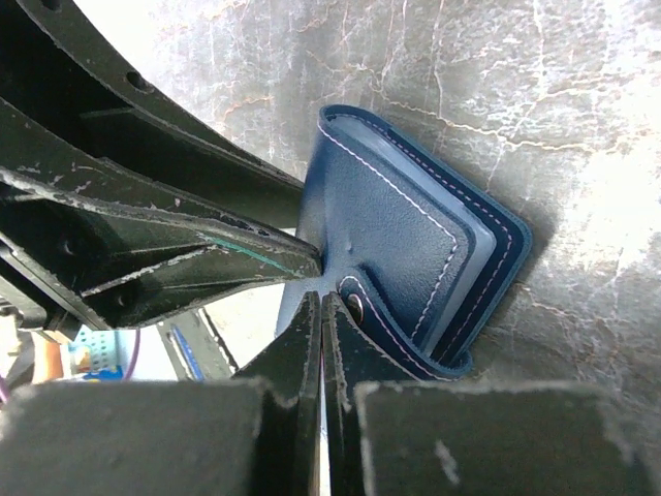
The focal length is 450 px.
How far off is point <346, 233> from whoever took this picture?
13.5 cm
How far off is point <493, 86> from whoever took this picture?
10.1 cm
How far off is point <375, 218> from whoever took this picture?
12.4 cm
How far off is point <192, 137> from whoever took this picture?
15.0 cm
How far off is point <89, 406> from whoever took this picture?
3.3 cm
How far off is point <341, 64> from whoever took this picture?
14.7 cm
